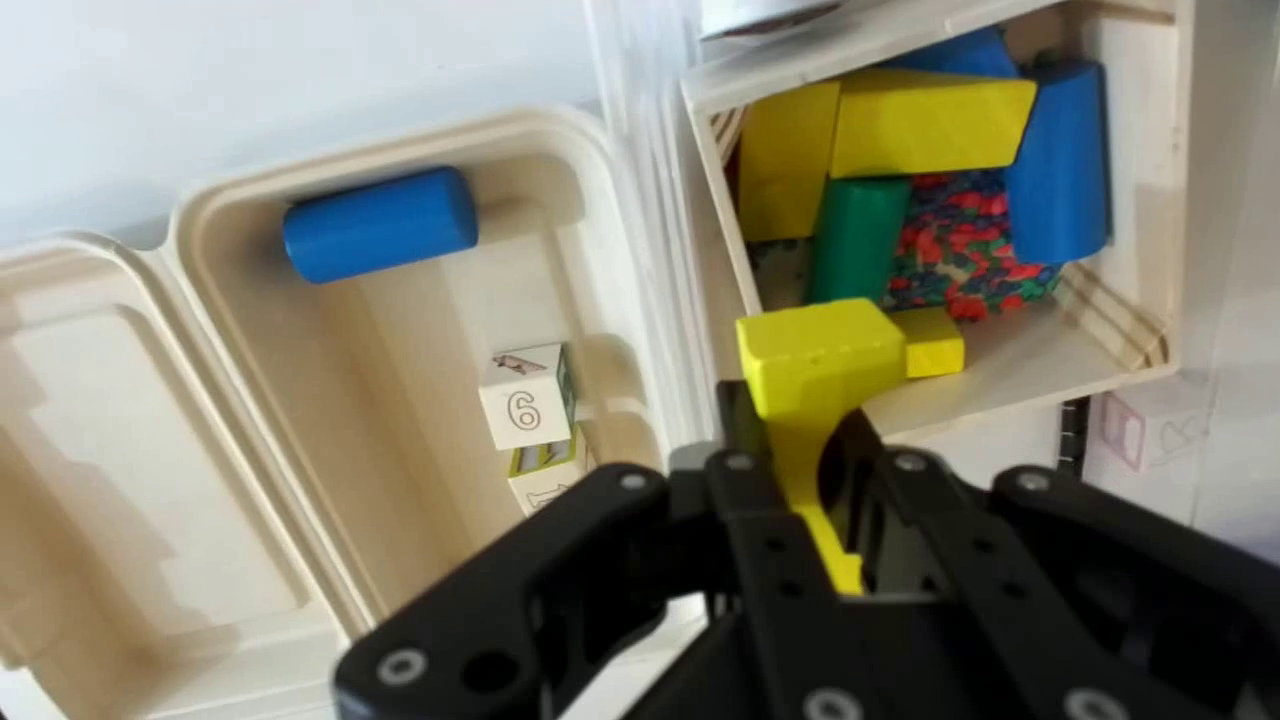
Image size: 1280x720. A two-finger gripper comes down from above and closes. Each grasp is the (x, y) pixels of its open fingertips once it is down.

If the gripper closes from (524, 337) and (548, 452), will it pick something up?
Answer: No

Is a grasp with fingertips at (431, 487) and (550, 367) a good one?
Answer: No

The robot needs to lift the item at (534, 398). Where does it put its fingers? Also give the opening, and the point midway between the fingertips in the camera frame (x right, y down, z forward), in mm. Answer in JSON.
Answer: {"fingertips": [[470, 395], [596, 371]], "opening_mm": 54, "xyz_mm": [-46, 9, 304]}

